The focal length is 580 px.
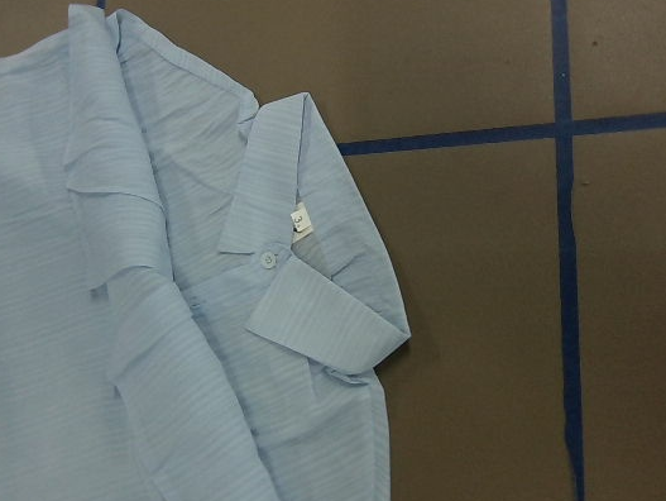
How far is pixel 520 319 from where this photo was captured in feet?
1.204

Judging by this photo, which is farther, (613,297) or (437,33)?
(437,33)

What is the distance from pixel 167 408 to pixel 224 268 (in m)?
0.106

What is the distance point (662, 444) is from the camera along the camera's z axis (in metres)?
0.331

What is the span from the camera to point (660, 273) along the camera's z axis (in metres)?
0.348

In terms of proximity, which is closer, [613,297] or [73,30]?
[613,297]

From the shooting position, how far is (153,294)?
16.69 inches

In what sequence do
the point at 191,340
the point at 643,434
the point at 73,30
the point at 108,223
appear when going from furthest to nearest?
the point at 73,30
the point at 108,223
the point at 191,340
the point at 643,434

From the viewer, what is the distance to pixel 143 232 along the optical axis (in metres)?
0.453

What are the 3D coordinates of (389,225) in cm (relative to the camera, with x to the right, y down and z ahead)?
(3.9, -1.7, 40.5)

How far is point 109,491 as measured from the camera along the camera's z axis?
42.7cm

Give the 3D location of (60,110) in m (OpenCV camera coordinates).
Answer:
(-0.248, -0.127, 0.520)

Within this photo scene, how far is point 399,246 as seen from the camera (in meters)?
0.400

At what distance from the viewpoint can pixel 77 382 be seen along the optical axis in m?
0.454

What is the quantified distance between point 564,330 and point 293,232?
0.191m

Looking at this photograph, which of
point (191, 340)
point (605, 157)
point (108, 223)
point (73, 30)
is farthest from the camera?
point (73, 30)

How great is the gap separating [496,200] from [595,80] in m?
0.099

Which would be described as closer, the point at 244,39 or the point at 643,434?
the point at 643,434

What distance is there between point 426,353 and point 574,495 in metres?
0.114

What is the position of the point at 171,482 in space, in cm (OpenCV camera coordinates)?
(-10.6, 15.3, 38.3)

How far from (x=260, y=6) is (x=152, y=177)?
16.6 cm

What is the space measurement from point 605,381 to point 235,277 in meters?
0.252

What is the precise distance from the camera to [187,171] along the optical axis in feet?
1.521
